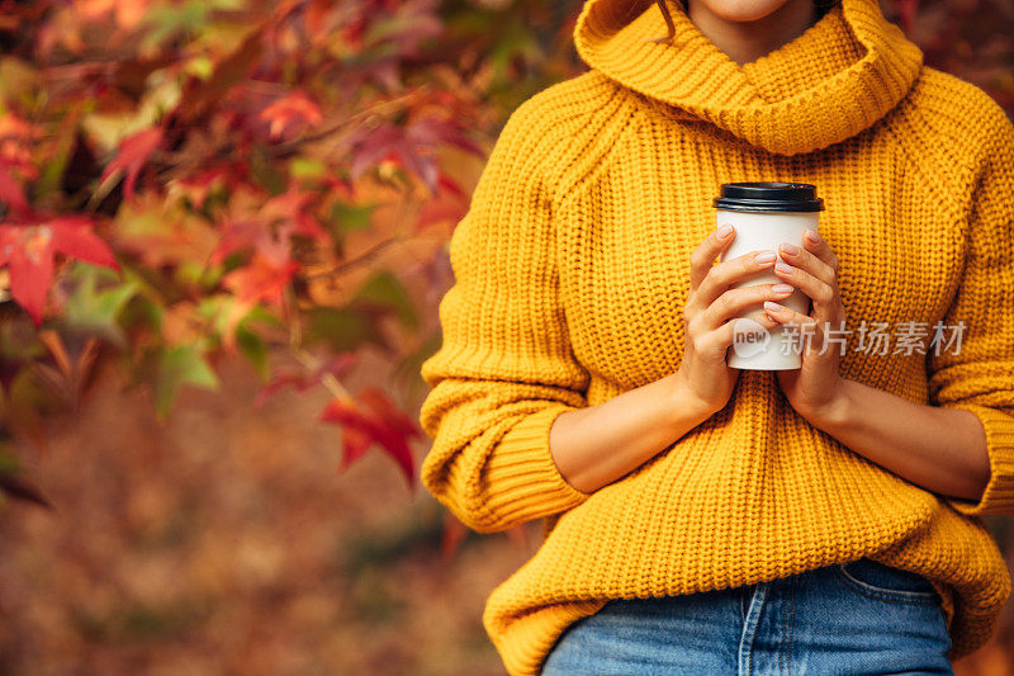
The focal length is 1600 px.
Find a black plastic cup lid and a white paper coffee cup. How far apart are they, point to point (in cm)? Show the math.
Black plastic cup lid: pixel (768, 197), depth ≈ 129.0 cm
White paper coffee cup: pixel (759, 234), depth ≈ 130.4 cm
Gap across the image ≈ 2.9 cm
Depth gap = 130.4 - 129.0 = 1.4 cm
Total distance = √(gap across the image² + depth gap²) = √(2.9² + 1.4²) = 3.2 cm
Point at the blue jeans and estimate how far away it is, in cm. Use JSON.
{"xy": [770, 630], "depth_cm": 139.9}
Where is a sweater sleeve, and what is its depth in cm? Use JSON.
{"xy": [503, 346], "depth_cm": 149.7}
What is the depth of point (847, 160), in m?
1.45
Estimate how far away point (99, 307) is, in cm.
181.6
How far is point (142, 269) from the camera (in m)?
1.92
